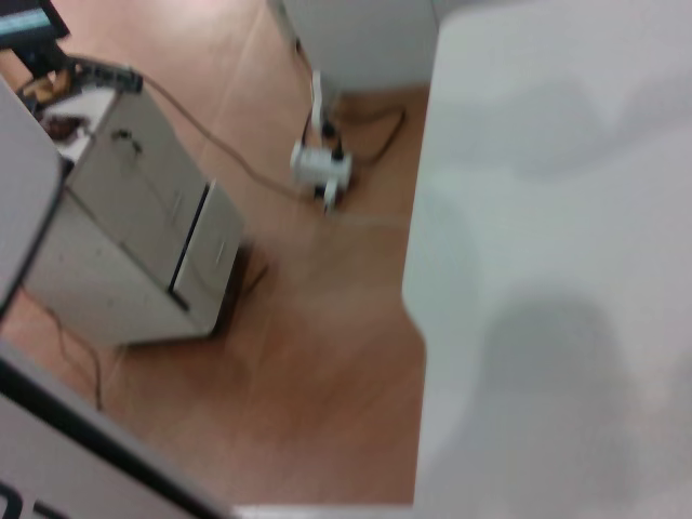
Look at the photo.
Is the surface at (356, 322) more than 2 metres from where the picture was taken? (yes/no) No.
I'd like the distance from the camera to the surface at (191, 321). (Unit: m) 1.65 metres.
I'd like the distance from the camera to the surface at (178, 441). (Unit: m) 1.57 metres.
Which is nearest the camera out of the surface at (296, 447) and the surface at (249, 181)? The surface at (296, 447).
